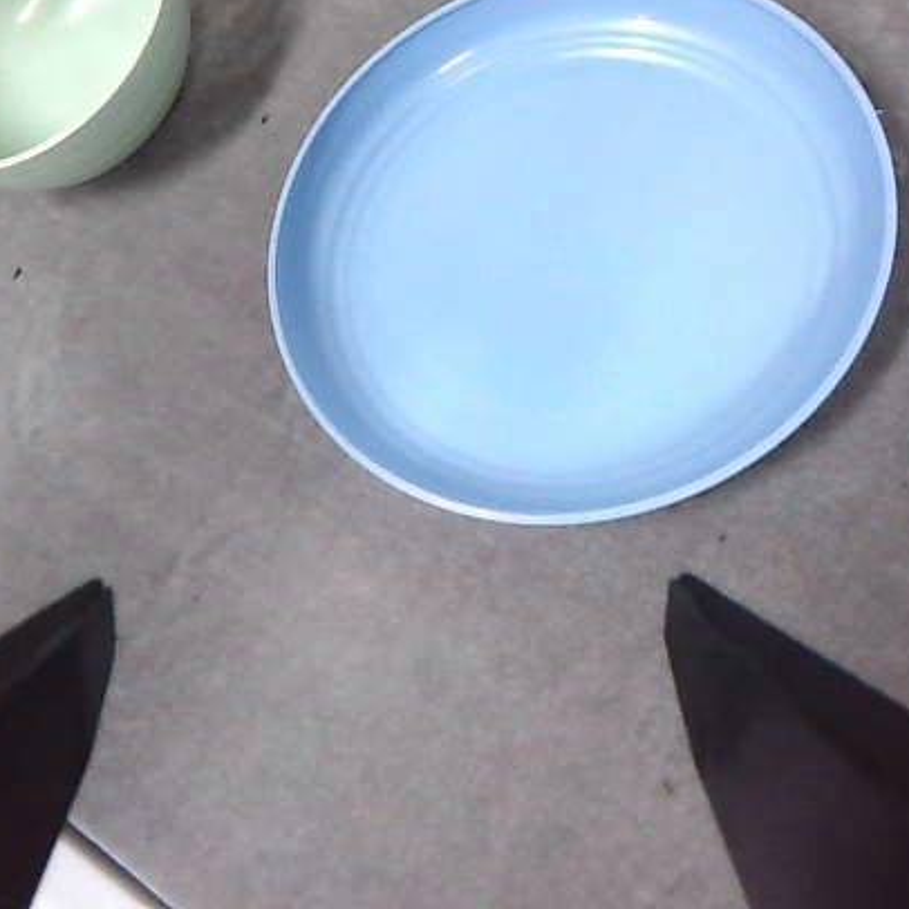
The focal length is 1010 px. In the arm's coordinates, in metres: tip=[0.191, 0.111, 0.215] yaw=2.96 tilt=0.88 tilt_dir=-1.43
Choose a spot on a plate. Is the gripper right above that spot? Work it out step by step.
Plate: at (583, 238)
Where the gripper would land: (626, 752)
Gap right in the image ≈ 0.003 m
Gap up in the image ≈ 0.163 m
Image right, in the arm's axes = (cos(yaw), sin(yaw)) = (cos(2.96), sin(2.96)) = (-0.984, 0.181)
Image up, in the arm's axes = (-sin(yaw), cos(yaw)) = (-0.181, -0.984)
Move = gap right × image right + gap up × image up = 0.003 × (-0.984, 0.181) + 0.163 × (-0.181, -0.984) = (-0.032, -0.160) m
Target = tip + move = (0.191, 0.111) + (-0.032, -0.160) = (0.159, -0.049) m
Distance to move = √((-0.032)² + (-0.160)²) = 0.163 m
Lined up (within 0.02 m)? 0.163 ≥ 0.02, so no
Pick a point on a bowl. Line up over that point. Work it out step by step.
Bowl: at (34, 34)
Where the gripper would land: (626, 752)
Gap right in the image ≈ -0.227 m
Gap up in the image ≈ 0.303 m
Image right, in the arm's axes = (cos(yaw), sin(yaw)) = (cos(2.96), sin(2.96)) = (-0.984, 0.181)
Image up, in the arm's axes = (-sin(yaw), cos(yaw)) = (-0.181, -0.984)
Move = gap right × image right + gap up × image up = -0.227 × (-0.984, 0.181) + 0.303 × (-0.181, -0.984) = (0.169, -0.339) m
Target = tip + move = (0.191, 0.111) + (0.169, -0.339) = (0.360, -0.228) m
Distance to move = √(0.169² + (-0.339)²) = 0.379 m
Lined up before the move (within 0.02 m)? 0.379 ≥ 0.02, so no
